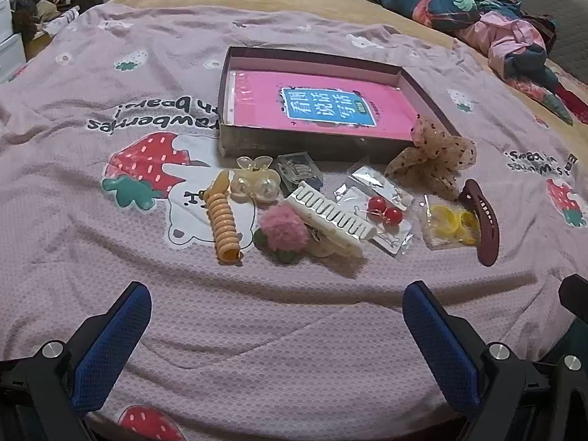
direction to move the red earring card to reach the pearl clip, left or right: left
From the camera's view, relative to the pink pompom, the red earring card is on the right.
